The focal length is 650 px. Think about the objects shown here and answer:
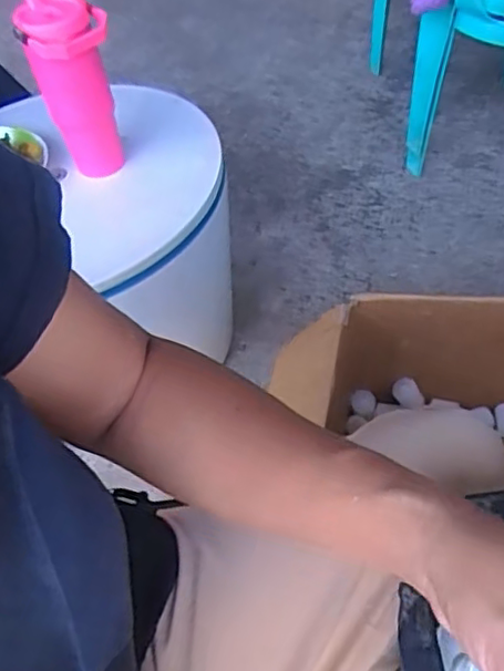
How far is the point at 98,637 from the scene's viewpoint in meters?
0.266

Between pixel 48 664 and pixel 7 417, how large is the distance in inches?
3.29

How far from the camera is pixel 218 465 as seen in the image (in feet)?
1.142

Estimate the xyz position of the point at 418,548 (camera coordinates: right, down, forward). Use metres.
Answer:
(0.065, 0.081, 0.264)

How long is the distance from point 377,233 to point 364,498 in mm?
1151

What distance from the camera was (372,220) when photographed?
4.598ft

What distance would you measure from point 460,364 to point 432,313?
13.3 cm

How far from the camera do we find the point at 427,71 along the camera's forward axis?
127.5cm

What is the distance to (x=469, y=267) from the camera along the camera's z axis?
126.9 centimetres

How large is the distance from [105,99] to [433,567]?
2.714 ft

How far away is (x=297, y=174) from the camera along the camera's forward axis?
154.9cm

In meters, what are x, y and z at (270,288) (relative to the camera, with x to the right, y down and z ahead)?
(0.040, -0.101, 1.316)

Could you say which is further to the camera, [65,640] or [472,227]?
[472,227]

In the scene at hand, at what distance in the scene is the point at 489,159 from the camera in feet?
4.813

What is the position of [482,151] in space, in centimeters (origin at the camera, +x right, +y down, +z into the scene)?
(56.1, -44.9, 149.2)

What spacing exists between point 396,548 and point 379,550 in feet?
0.038

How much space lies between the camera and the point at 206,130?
1.010m

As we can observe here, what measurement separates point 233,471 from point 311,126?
151.2 centimetres

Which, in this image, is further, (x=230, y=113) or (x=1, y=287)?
(x=230, y=113)

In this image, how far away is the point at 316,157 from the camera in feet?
5.225

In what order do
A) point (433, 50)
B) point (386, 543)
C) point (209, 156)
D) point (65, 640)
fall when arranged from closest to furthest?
point (65, 640), point (386, 543), point (209, 156), point (433, 50)

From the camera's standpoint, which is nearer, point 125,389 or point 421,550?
point 421,550

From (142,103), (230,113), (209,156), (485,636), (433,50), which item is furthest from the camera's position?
(230,113)
